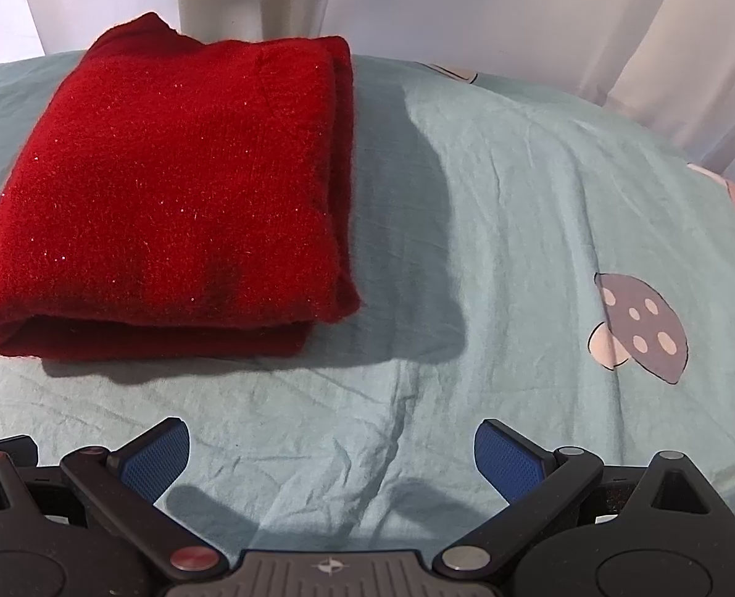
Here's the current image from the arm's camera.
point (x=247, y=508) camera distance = 22.3 cm
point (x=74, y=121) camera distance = 22.9 cm
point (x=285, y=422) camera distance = 25.3 cm
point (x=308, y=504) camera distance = 22.8 cm
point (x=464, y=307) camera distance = 31.4 cm
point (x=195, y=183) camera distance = 22.3 cm
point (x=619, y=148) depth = 44.3 cm
